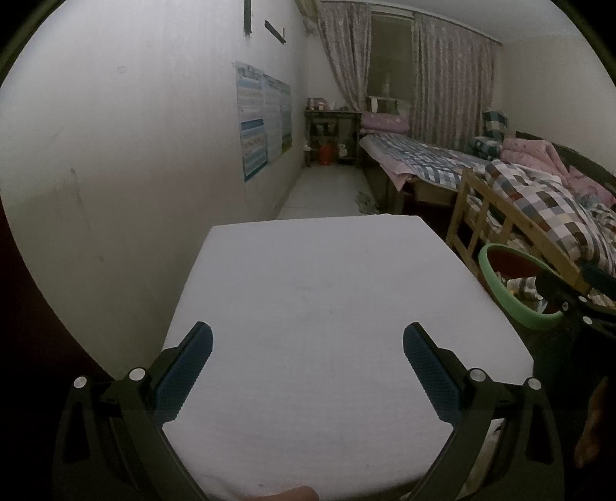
Along the viewing direction, how far away is the point at (280, 375)?
A) 16 centimeters B) 25 centimeters C) 10 centimeters D) 39 centimeters
B
Determine the additional camera distance of the point at (270, 70) over the point at (429, 303).
A) 43 centimeters B) 148 centimeters C) 80 centimeters
C
How long would a straight line from the point at (429, 303) to the point at (302, 182) be?
A) 439 centimeters B) 926 centimeters C) 1952 centimeters D) 208 centimeters
D
I'd like to know the distance between the point at (270, 70) and the point at (280, 375).
A) 104 centimeters B) 250 centimeters C) 387 centimeters D) 161 centimeters
D
